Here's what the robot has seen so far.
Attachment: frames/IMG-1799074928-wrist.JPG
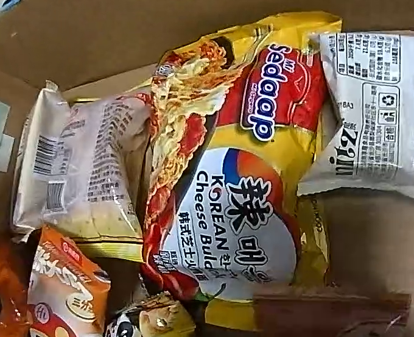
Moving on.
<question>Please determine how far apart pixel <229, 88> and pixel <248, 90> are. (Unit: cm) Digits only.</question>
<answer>1.0</answer>
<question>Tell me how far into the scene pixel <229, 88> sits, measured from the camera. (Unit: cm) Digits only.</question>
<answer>17.7</answer>
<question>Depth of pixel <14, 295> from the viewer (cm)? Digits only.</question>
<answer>19.8</answer>
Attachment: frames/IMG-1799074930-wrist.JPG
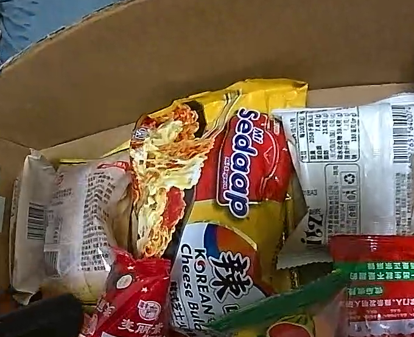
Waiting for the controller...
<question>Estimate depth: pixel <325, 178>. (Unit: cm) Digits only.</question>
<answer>16.5</answer>
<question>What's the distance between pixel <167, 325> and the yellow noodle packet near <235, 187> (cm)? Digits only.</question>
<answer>7.7</answer>
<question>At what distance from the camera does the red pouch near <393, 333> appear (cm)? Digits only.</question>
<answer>14.0</answer>
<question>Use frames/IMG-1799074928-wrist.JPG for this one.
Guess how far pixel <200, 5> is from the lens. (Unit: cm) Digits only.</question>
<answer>20.5</answer>
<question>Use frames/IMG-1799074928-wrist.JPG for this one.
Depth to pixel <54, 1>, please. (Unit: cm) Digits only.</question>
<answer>20.3</answer>
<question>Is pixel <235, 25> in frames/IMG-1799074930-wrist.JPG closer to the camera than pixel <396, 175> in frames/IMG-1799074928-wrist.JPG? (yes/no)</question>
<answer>No</answer>
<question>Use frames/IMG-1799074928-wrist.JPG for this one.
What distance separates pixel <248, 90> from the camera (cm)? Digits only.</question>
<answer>17.1</answer>
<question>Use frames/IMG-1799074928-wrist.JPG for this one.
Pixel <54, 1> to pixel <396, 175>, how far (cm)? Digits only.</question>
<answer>21.5</answer>
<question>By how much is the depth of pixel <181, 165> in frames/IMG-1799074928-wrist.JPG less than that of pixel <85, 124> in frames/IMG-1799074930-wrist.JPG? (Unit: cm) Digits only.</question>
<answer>10.1</answer>
